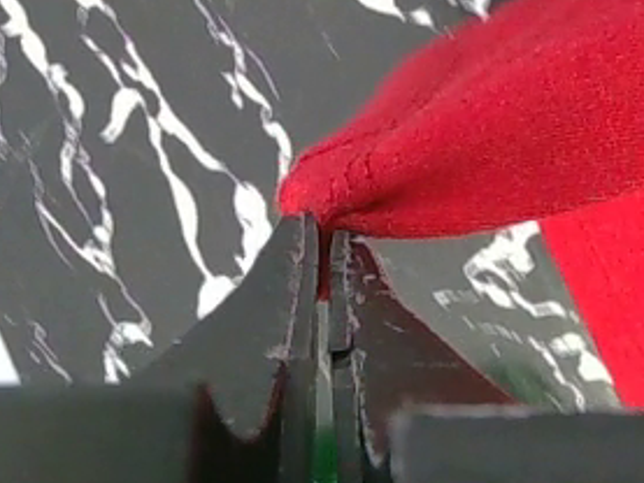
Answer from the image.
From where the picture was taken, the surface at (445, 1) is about 0.259 metres away.
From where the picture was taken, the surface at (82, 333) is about 0.360 metres away.
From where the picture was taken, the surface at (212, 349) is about 0.096 metres away.
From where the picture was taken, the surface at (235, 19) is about 0.294 metres away.
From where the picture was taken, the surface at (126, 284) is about 0.343 metres away.
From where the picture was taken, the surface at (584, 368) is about 0.267 metres away.
